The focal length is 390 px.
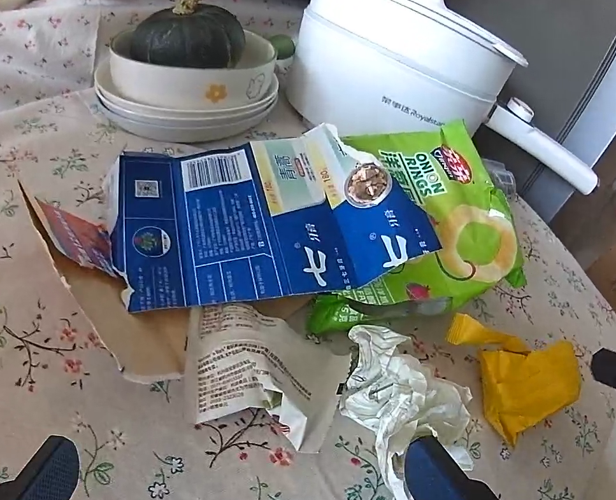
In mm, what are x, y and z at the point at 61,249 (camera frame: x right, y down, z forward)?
(-115, -5, 160)

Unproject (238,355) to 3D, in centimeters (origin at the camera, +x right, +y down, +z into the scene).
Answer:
(-3.3, 5.1, 18.2)

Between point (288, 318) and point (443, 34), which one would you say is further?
point (443, 34)

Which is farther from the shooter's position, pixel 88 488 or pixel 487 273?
pixel 487 273

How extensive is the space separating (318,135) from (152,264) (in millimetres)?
149

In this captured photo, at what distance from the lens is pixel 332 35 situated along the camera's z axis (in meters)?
0.337

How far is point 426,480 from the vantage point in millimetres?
88

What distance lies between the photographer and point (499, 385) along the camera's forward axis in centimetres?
23.2

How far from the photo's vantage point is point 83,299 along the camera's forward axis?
0.515 feet

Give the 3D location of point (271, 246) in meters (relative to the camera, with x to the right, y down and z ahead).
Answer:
(-0.022, -0.002, 0.231)

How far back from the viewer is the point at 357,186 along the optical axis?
0.804 ft

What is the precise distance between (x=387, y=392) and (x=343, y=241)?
0.315 feet

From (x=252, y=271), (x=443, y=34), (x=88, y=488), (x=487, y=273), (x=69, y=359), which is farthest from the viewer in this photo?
(x=443, y=34)

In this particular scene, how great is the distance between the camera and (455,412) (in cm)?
18.2

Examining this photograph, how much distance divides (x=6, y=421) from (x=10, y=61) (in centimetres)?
41.1

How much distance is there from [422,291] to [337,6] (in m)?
0.271

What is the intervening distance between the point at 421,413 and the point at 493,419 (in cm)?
10.0

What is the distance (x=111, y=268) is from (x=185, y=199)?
0.231ft

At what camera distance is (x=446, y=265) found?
25.3 cm

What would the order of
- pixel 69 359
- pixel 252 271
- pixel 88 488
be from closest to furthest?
pixel 88 488
pixel 69 359
pixel 252 271

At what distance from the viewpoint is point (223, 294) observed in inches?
8.34

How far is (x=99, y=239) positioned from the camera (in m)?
0.211

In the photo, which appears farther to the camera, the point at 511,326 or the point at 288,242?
the point at 511,326
